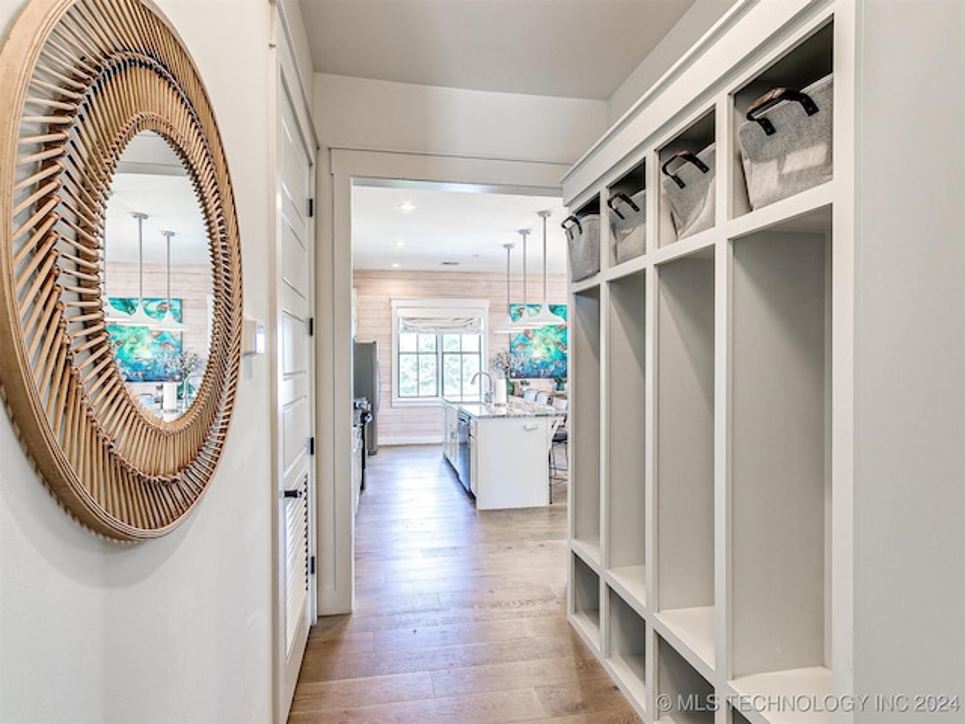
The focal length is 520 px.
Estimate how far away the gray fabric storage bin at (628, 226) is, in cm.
210.0
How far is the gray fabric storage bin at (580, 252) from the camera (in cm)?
245.3
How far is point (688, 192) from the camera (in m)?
1.692
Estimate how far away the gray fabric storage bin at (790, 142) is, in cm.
125.5
